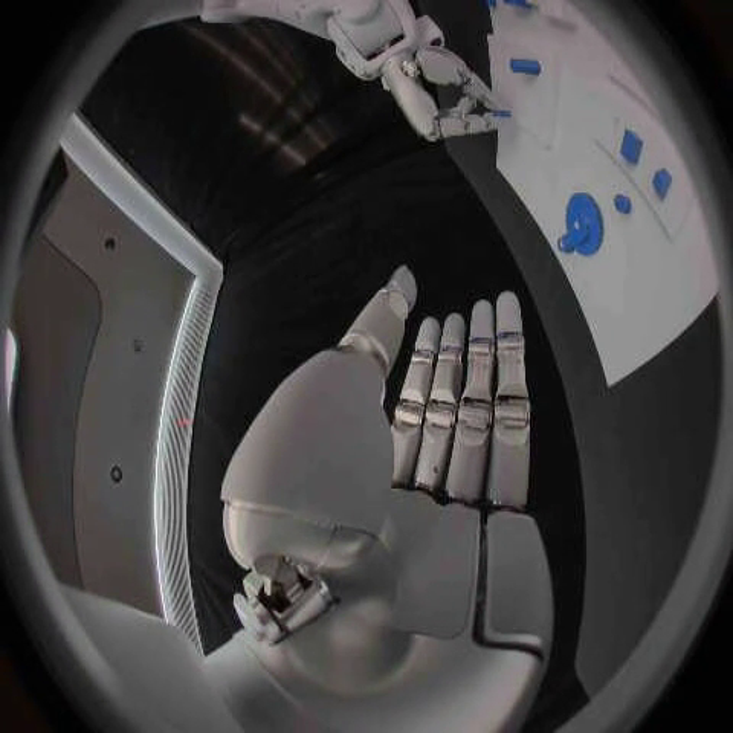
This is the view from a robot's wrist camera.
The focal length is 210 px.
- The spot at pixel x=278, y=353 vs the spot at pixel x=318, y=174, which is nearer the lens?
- the spot at pixel x=278, y=353
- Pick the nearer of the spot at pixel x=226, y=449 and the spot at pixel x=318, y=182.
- the spot at pixel x=226, y=449
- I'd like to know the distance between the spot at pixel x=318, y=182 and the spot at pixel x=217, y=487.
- 1680 mm
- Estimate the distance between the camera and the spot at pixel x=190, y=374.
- 1102 mm
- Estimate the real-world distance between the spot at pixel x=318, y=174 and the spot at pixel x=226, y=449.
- 1515 mm
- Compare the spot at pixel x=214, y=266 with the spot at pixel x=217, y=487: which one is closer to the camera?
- the spot at pixel x=217, y=487
